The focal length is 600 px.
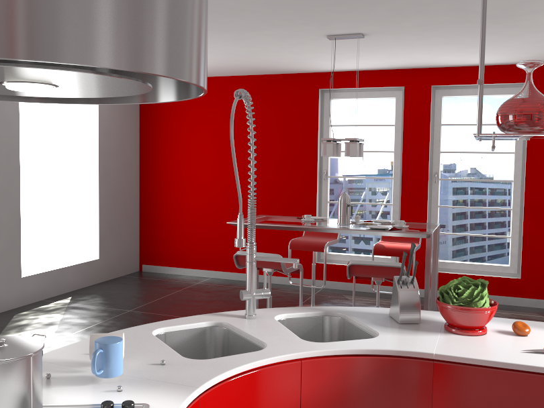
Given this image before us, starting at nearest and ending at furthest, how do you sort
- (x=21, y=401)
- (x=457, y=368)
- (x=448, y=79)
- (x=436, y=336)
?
(x=21, y=401), (x=457, y=368), (x=436, y=336), (x=448, y=79)

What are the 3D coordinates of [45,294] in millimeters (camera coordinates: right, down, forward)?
(-2456, 986, 6409)

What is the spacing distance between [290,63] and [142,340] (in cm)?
488

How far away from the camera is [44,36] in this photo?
78 centimetres

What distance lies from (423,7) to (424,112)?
2.74 m

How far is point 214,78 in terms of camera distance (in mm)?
7592

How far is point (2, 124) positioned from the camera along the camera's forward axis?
575 centimetres

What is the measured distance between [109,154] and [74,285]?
1.68 m

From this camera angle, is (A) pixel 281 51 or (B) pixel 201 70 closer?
(B) pixel 201 70

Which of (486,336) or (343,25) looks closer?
(486,336)

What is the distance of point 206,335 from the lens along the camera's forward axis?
2.38 m

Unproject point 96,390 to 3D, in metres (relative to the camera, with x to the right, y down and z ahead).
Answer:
(-0.49, 0.52, 1.65)

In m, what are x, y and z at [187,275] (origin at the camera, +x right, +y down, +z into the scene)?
(-1.13, 0.95, 7.88)

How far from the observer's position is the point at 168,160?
25.9ft

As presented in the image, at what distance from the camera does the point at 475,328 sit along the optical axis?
7.42 ft

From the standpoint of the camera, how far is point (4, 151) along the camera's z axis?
578cm

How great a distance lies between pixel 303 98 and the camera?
721 cm

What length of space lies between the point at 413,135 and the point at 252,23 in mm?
2853

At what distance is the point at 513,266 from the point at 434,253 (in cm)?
190

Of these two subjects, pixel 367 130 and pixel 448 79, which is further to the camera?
pixel 367 130

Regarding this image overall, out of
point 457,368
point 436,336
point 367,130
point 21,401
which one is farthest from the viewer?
point 367,130

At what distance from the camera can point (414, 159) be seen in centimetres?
681

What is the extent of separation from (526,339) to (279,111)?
17.8 ft
